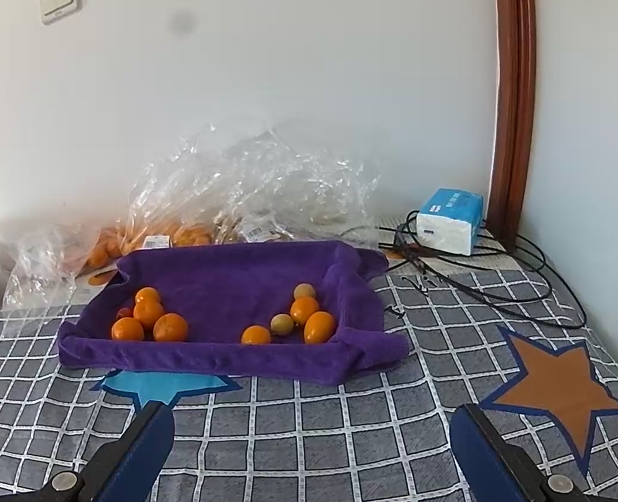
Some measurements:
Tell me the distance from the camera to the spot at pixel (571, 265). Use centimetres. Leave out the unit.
48.3
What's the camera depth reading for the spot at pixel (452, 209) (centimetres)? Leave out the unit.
54.0
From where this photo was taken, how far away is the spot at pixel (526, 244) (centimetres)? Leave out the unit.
60.6
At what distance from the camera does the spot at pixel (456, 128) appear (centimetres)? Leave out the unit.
61.9
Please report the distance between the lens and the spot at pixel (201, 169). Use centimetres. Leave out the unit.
59.1
